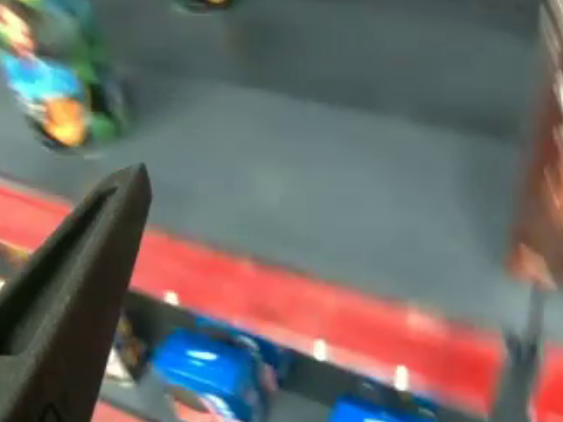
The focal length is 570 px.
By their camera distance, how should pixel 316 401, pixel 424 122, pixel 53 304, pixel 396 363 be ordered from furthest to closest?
pixel 316 401 → pixel 424 122 → pixel 396 363 → pixel 53 304

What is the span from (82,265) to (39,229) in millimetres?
321

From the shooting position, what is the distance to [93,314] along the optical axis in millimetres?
95

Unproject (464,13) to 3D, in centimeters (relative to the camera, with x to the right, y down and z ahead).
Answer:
(15.4, -16.7, 46.4)

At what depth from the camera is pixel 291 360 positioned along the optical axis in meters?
0.681

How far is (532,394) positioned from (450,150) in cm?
15.7

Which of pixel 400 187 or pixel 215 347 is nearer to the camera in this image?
pixel 400 187

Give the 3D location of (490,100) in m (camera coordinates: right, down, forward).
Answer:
(0.148, -0.078, 0.389)

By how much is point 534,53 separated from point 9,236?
403 millimetres

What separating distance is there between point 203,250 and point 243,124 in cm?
10.9

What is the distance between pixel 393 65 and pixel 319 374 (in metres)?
0.395

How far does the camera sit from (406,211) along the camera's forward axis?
0.332 m

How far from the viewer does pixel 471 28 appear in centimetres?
44.8

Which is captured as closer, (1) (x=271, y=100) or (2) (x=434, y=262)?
(2) (x=434, y=262)

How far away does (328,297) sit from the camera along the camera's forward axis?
1.003 feet

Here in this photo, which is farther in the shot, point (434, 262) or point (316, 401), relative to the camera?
point (316, 401)

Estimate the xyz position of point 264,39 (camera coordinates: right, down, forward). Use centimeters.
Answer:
(-1.3, -14.3, 47.5)

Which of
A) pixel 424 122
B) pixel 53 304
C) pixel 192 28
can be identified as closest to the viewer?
pixel 53 304

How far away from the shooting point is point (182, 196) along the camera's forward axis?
366mm

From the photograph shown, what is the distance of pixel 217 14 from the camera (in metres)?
0.509

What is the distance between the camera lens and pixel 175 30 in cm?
50.0

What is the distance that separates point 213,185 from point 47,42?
0.127 meters

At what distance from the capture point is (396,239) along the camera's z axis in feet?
1.048
